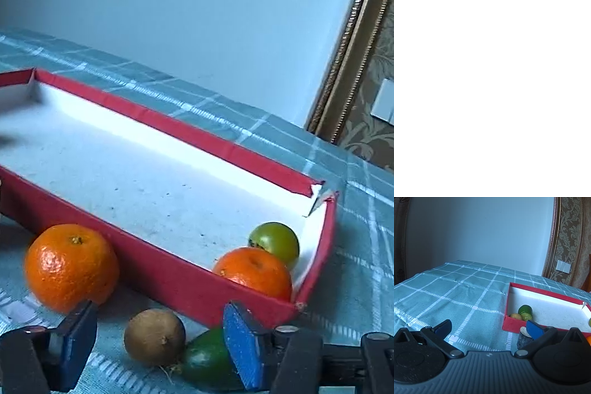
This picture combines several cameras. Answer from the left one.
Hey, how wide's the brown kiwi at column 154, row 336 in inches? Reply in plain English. For the brown kiwi at column 154, row 336, the width is 1.1 inches.
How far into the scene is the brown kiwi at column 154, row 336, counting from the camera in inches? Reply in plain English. The brown kiwi at column 154, row 336 appears at a camera distance of 6.6 inches.
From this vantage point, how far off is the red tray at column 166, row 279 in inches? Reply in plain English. The z-distance from the camera to the red tray at column 166, row 279 is 8.0 inches.
